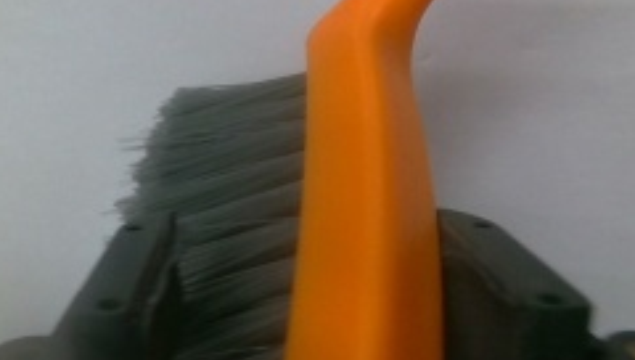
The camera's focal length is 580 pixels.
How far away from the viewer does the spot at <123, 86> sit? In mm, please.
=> 183 millimeters
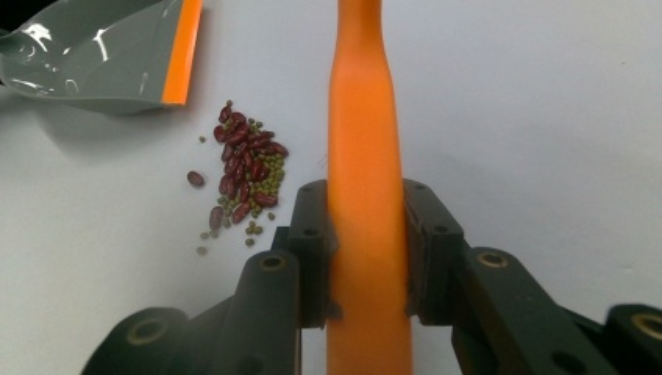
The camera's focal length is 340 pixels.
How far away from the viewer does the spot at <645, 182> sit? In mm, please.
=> 178 millimeters
